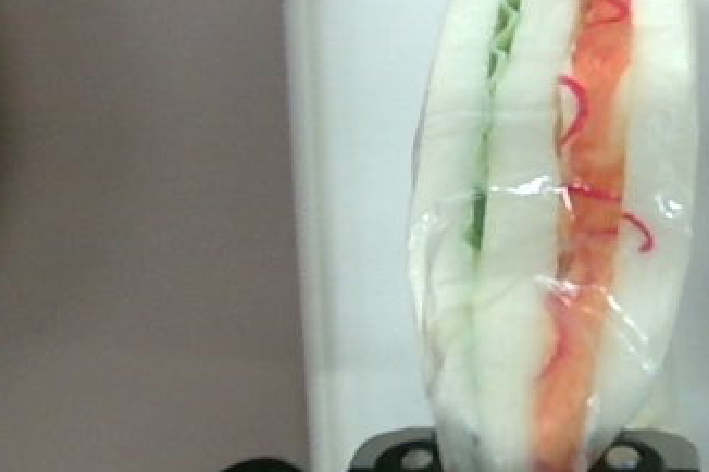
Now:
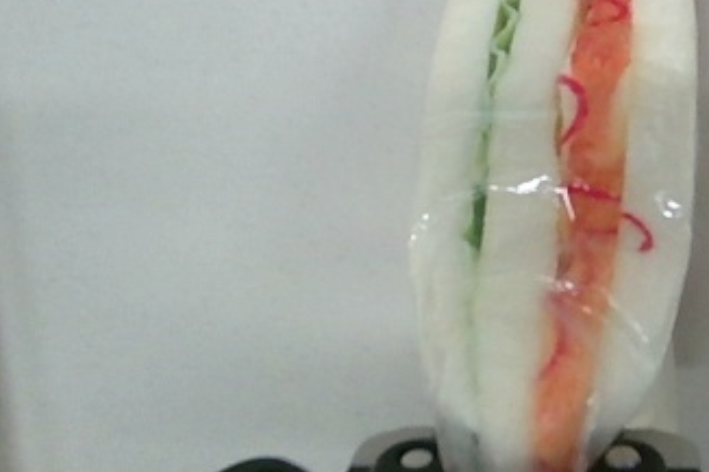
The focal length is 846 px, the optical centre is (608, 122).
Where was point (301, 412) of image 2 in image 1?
hidden
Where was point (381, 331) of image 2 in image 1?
hidden
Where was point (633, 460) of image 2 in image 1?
on the gripper
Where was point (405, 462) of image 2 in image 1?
on the gripper
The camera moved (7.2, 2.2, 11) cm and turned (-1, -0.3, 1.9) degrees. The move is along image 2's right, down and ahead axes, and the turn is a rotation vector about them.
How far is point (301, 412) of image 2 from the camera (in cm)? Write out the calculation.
In image 1: hidden, so can't triangulate
Estimated depth ≈ 24.6 cm
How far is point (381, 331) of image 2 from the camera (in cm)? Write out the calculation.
In image 1: hidden, so can't triangulate
Estimated depth ≈ 23.9 cm
